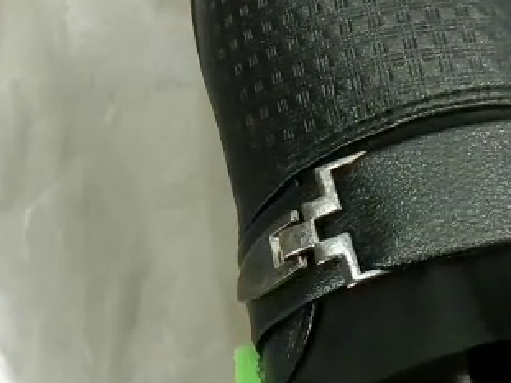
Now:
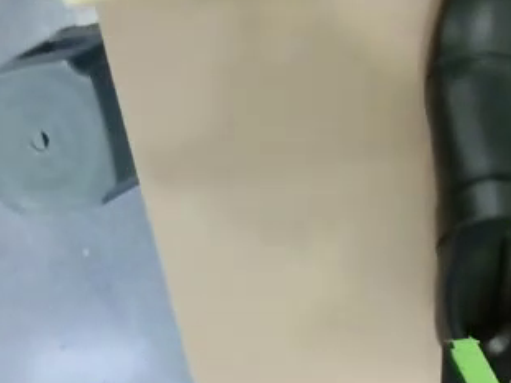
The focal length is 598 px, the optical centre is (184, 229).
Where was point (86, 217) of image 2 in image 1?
out of view
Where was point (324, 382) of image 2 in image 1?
out of view
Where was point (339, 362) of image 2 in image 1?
out of view
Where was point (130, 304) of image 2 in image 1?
out of view
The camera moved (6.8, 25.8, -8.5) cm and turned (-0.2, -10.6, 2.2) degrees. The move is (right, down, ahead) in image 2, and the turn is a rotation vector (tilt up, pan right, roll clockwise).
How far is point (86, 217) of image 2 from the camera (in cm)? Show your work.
Match in image 1: out of view, so can't triangulate
Estimated depth ~ 154.2 cm
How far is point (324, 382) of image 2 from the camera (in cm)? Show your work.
Match in image 1: out of view, so can't triangulate
Estimated depth ~ 48.0 cm
